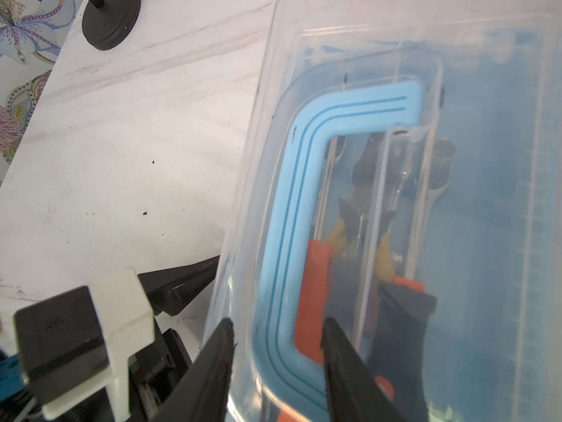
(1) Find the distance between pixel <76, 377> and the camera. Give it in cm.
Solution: 10.6 centimetres
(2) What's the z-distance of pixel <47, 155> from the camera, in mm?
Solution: 377 millimetres
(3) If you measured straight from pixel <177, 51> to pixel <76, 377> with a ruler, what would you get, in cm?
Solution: 35.0 centimetres
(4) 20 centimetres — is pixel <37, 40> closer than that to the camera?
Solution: No
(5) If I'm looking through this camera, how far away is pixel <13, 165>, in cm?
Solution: 40.6 centimetres
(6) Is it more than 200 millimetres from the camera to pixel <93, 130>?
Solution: Yes
